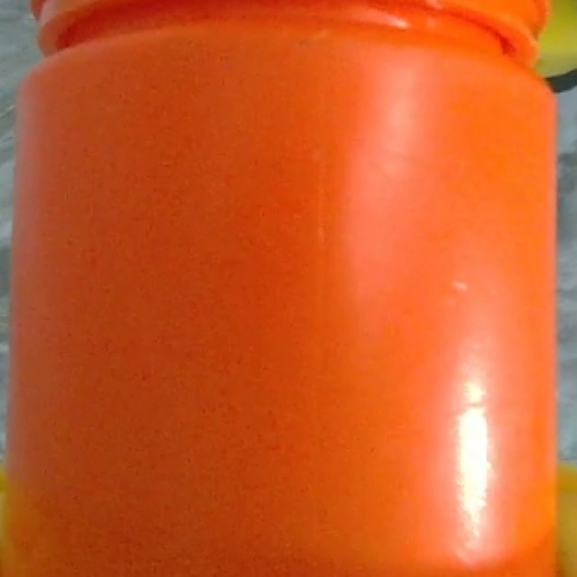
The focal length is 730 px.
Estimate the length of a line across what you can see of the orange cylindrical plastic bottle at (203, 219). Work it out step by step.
True span ≈ 4.7 cm
Edge pixels: (15, 217), (551, 224)
Span in pixels = sqrt((551 - 15)^2 + (224 - 217)^2) = 536 px
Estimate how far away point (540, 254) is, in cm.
6.2
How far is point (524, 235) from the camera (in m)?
0.060
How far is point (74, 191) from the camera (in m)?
0.058
